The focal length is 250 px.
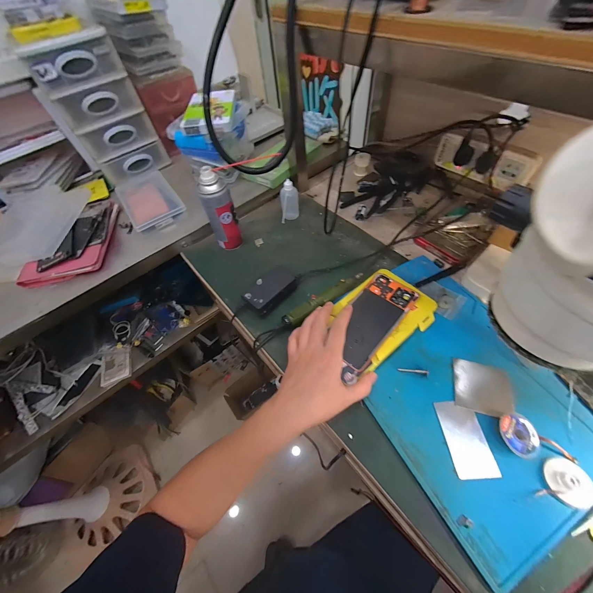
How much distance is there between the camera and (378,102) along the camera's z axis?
1.958 feet

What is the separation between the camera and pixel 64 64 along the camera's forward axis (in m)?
0.45

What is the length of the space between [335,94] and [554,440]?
64.59 inches

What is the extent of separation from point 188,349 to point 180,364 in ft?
0.31

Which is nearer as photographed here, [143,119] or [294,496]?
[143,119]

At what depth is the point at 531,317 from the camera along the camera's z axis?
0.18 metres

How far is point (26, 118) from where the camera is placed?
0.61 m

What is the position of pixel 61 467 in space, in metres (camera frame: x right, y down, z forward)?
(-0.806, 0.587, 0.868)

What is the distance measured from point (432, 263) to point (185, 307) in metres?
0.62

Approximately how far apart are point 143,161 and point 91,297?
0.37 meters

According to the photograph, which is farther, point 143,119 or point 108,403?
point 108,403

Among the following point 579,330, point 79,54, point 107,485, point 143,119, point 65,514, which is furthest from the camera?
point 107,485

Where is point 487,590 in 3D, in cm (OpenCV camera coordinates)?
(17.8, 27.4, 23.5)

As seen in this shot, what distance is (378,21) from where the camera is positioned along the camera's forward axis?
281 mm

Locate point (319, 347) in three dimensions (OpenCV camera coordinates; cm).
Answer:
(3.0, 6.5, 32.4)

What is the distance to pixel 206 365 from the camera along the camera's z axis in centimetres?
97.3

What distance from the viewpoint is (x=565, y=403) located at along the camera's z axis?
1.008 feet

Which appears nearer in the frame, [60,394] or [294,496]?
[60,394]

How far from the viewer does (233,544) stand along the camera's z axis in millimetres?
812

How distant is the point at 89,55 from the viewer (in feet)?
1.51

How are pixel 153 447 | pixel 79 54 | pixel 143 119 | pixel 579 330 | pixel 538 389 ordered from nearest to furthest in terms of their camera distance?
pixel 579 330 → pixel 538 389 → pixel 79 54 → pixel 143 119 → pixel 153 447

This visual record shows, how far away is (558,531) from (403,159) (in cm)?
65.1

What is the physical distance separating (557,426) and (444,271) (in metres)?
0.24
